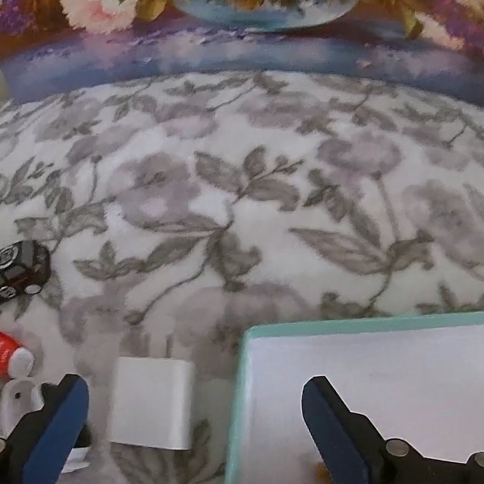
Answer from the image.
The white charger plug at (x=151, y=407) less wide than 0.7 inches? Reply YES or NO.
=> NO.
